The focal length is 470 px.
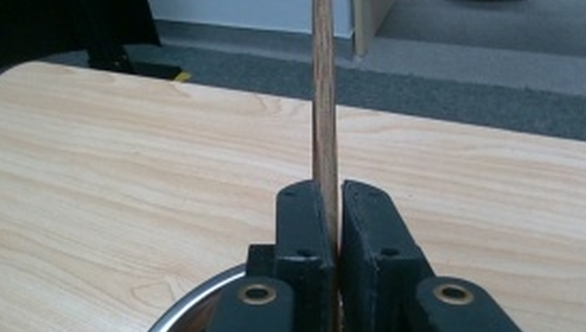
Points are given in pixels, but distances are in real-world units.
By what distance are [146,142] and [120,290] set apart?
0.423ft

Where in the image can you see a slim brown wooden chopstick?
(326, 95)

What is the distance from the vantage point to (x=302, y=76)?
148.3cm

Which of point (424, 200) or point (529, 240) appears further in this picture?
point (424, 200)

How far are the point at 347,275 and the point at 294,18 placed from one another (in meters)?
1.529

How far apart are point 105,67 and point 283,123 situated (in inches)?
50.74

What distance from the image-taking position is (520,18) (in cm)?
157.2

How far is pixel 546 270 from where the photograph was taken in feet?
0.755

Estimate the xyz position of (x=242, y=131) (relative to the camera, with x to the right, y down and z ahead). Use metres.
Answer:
(-0.037, -0.025, 0.342)

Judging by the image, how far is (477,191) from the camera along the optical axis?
274 mm

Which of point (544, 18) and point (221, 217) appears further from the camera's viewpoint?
point (544, 18)

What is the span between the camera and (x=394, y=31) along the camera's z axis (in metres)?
1.616

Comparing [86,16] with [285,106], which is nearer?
[285,106]

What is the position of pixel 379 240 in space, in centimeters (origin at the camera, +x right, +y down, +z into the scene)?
(1.5, 1.3, 7.9)

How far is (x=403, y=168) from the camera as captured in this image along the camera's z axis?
11.61 inches

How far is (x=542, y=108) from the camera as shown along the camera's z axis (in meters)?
1.232

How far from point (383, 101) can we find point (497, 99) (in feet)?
0.997

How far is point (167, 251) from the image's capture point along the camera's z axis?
26.8cm
